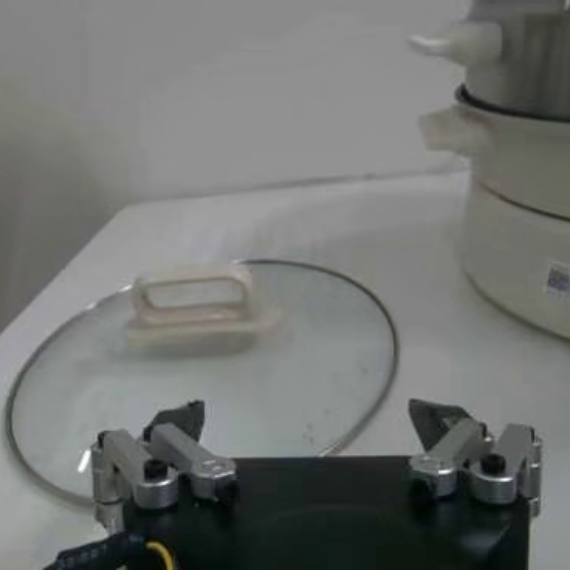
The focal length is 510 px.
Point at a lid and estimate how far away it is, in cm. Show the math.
Position in the image: (282, 355)
Endpoints: (6, 413), (396, 333)
Span in pixels = sqrt((396 - 6)^2 + (413 - 333)^2) = 398 px
Real span: about 28.1 cm
Distance = focal length * real span / span in pixels = 510 * 28.1 / 398 = 36.0 cm
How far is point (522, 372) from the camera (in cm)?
32.6
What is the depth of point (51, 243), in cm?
78.6
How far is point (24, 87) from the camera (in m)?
0.68
